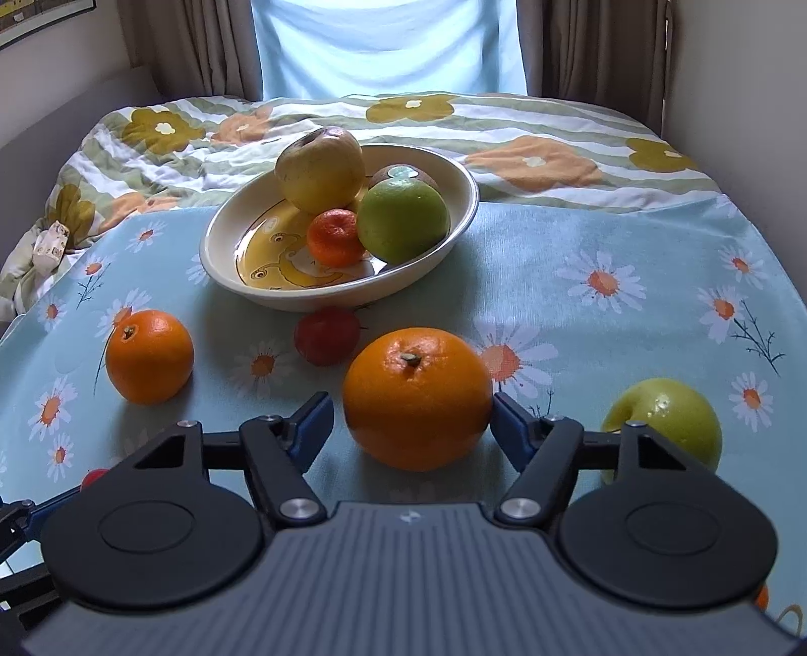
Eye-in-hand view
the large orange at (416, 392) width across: 5 cm
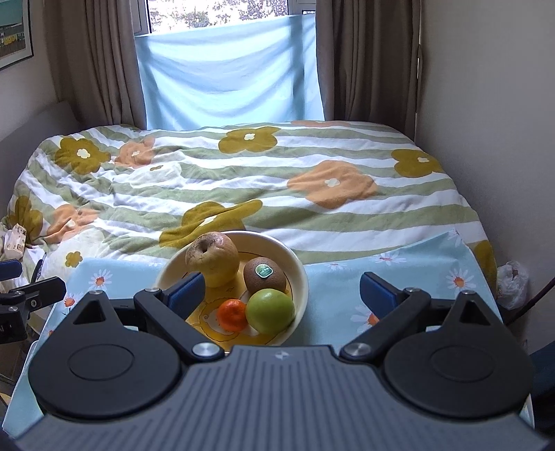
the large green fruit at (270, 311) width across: 5 cm
